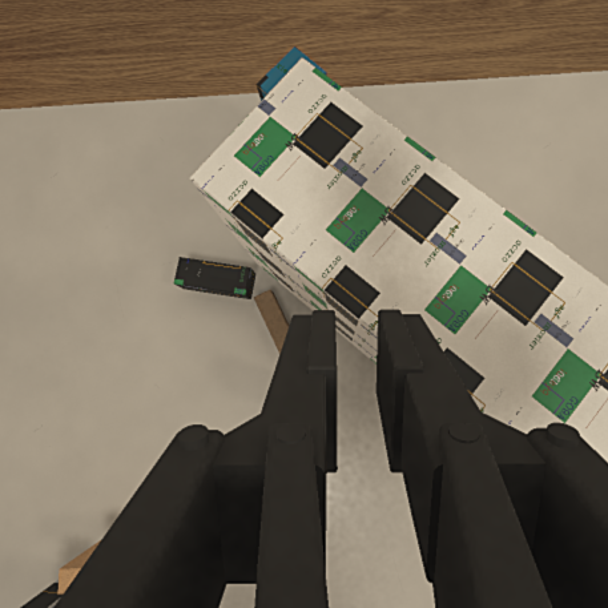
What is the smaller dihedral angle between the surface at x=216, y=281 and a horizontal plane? 1 deg
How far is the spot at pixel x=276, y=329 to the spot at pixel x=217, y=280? 5.9 centimetres
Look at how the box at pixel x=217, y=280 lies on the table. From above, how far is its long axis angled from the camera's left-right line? 10 deg
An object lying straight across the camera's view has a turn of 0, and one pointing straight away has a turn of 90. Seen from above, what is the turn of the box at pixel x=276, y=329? 64 deg
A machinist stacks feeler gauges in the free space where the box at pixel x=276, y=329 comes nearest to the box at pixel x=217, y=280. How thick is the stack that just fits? 0.5 centimetres
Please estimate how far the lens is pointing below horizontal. 80 deg
